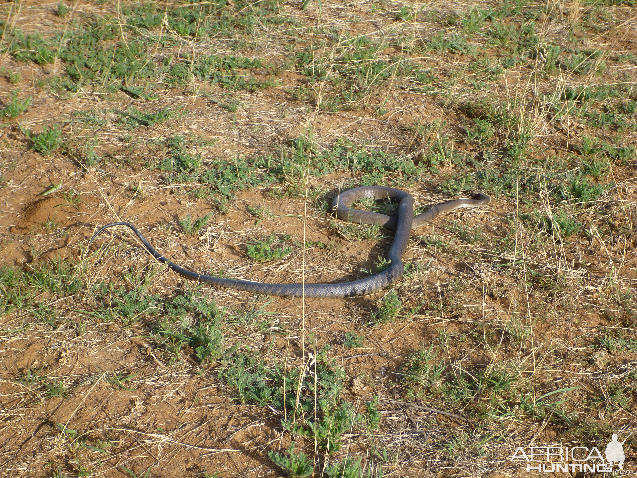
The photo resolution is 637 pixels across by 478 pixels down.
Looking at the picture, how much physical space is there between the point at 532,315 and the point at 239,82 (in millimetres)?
4941

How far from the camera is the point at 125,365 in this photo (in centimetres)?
352

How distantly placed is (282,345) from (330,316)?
50cm

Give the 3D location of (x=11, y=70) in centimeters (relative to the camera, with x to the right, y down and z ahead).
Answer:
(-426, -233, 681)

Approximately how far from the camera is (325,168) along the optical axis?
5.64 meters

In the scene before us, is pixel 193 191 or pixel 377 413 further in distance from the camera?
pixel 193 191

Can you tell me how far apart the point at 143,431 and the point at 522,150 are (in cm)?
482

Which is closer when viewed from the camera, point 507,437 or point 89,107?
point 507,437

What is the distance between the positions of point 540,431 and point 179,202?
3.86 metres

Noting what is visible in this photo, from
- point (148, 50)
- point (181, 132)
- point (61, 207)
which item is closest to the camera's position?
point (61, 207)

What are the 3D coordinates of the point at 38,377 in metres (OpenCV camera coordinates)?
(-1.93, 0.95, 3.38)

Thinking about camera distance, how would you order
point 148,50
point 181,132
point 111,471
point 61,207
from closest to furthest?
point 111,471 → point 61,207 → point 181,132 → point 148,50

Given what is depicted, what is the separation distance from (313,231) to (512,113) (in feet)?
9.52

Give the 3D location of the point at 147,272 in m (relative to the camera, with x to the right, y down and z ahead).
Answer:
(-1.49, 0.29, 4.28)

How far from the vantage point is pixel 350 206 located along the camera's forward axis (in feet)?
17.2

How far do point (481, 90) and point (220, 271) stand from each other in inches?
175

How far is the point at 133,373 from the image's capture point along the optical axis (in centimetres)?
346

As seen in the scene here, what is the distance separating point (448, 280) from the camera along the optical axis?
4.30m

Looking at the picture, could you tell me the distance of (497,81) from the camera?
6.82 meters

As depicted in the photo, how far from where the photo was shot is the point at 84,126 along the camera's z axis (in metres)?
5.98

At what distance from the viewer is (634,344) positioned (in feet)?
11.8

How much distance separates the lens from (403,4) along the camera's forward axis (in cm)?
834

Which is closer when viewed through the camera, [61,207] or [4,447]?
[4,447]
